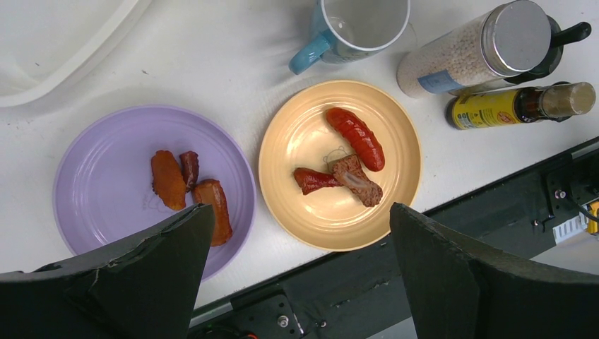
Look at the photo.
Operator: Would a gripper starting at the right edge of the image have less or more risk of hitting the black-capped bottle near (525, 105) than one at the left edge?
Robot: more
Operator: To start with the rightmost of the two items in the image, which should the arm pick up, the blue mug or the black-capped bottle near (525, 105)?
Robot: the black-capped bottle
Operator: When adding a border on one side to centre the purple plate near (109, 206), which side is left without a border, right or left?
Robot: right
